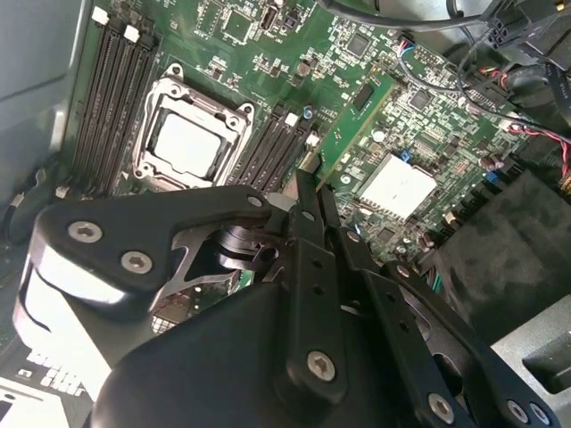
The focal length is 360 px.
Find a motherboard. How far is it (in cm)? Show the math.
Location: (205, 93)
Opposite edges: (78, 73), (503, 165)
Span in the image = √((503 - 78)² + (165 - 73)²) = 435 px
Physical span ≈ 31.5 cm
Depth = focal length × physical span / span in the image = 360 × 31.5 / 435 = 26.1 cm
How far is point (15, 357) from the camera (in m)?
0.25
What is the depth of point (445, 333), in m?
0.10
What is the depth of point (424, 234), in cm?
30.7
